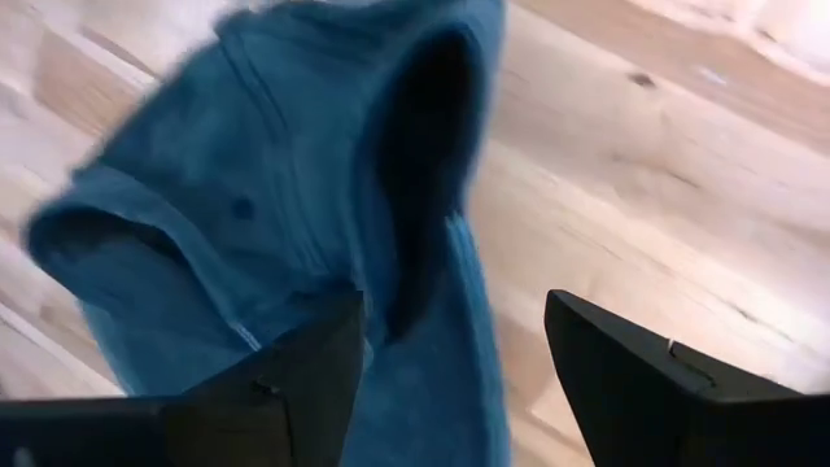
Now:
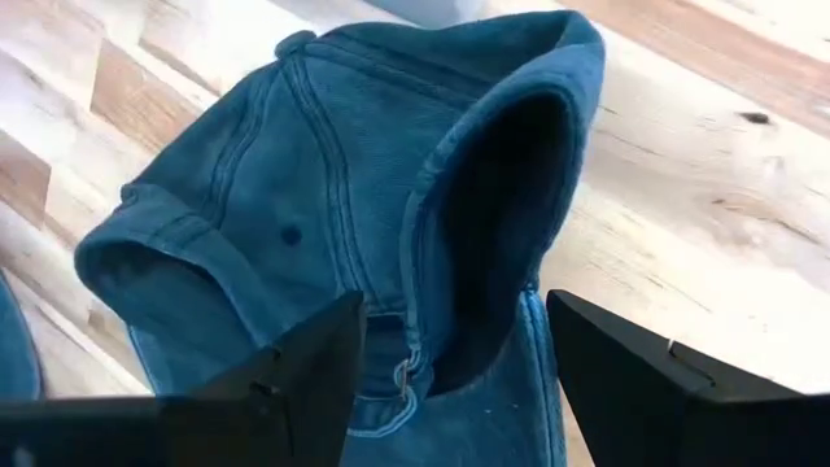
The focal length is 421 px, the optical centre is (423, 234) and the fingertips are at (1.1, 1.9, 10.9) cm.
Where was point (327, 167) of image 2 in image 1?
[271, 137]
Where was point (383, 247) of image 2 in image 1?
[326, 208]
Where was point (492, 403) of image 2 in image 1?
[438, 340]
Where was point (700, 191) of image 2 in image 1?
[599, 146]
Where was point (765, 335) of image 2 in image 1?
[668, 277]
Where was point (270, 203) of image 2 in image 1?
[220, 176]
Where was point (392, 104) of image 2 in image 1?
[324, 72]
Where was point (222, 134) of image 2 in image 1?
[170, 113]
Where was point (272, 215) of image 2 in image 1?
[224, 189]
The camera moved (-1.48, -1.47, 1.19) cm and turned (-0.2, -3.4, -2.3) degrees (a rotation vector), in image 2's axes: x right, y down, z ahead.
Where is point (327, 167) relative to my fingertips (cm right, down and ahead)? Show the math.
Same point in image 1: (271, 137)
Lens distortion: small
Without the rotation = (271, 137) rotated by (0.2, 3.4, 2.3) degrees = (302, 132)
Disparity in y = 132 - 167 = -35 px
Pixels from centre = 132 - 234 = -102 px
Depth = (focal length * move down - pixels from centre * move ahead) / disparity = (421 * (-1.47) - (-102) * 1.19) / (-35) = (-618.87 - (-121.38)) / (-35) = -497.49 / (-35) = 14.2 cm
Right of the camera = (x - centre x) * depth / focal length = (327 - 423) * 14.2 / 421 = -3.2 cm
Down from the camera = (y - centre y) * depth / focal length = (167 - 234) * 14.2 / 421 = -2.3 cm
Offset = (right, down, depth) - fingertips = (-3.2, -2.3, 14.2) - (1.1, 1.9, 10.9) = (-4.3, -4.2, 3.3) cm
Between the fingers? no
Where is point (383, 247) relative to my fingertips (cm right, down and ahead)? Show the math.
Same point in image 1: (326, 208)
Lens distortion: small
Without the rotation = (326, 208) rotated by (0.2, 3.4, 2.3) degrees = (353, 204)
Disparity in y = 204 - 247 = -43 px
Pixels from centre = 204 - 234 = -30 px
Depth = (focal length * move down - pixels from centre * move ahead) / disparity = (421 * (-1.47) - (-30) * 1.19) / (-43) = (-618.87 - (-35.7)) / (-43) = -583.17 / (-43) = 13.6 cm
Right of the camera = (x - centre x) * depth / focal length = (383 - 423) * 13.6 / 421 = -1.3 cm
Down from the camera = (y - centre y) * depth / focal length = (247 - 234) * 13.6 / 421 = 0.4 cm
Offset = (right, down, depth) - fingertips = (-1.3, 0.4, 13.6) - (1.1, 1.9, 10.9) = (-2.4, -1.5, 2.7) cm
Between the fingers? no
